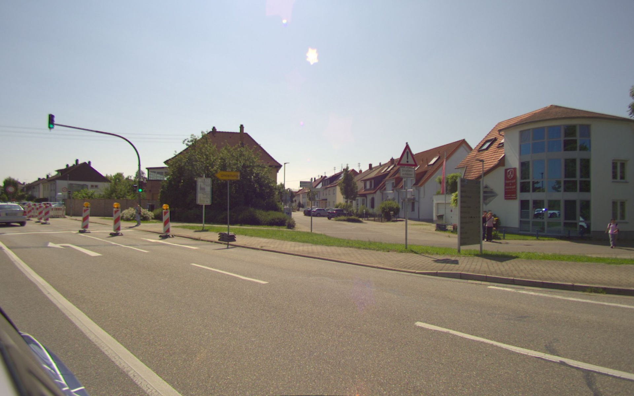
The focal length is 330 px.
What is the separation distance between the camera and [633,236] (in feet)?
75.8

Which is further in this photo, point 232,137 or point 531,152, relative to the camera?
point 232,137

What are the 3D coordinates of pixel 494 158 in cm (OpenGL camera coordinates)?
(1533, 312, -2775)

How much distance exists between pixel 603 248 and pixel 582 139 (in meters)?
9.09

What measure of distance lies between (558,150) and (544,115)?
137 inches

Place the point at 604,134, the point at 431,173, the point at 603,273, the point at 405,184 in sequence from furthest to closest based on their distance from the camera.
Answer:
the point at 405,184
the point at 431,173
the point at 604,134
the point at 603,273

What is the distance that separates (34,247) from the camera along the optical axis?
1149cm

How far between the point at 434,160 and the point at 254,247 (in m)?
35.4

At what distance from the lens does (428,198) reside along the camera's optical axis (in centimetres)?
3979

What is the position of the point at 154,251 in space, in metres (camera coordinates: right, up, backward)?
(-5.19, -1.74, -10.82)

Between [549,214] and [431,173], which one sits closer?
[549,214]

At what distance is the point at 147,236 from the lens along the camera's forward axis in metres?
17.1

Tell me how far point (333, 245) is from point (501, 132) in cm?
2117

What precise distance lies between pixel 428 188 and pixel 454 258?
1272 inches

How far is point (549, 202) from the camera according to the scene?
2363cm

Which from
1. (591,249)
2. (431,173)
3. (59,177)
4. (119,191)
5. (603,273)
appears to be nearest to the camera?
(603,273)

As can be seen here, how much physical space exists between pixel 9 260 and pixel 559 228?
29.2 m

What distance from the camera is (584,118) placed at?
22430 millimetres

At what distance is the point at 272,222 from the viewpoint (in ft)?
88.5

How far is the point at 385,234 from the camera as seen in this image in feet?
79.8

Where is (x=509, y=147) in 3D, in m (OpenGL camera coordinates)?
(15.57, 3.83, -26.03)

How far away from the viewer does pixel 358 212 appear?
5201 cm

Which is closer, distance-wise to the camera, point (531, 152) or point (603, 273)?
point (603, 273)
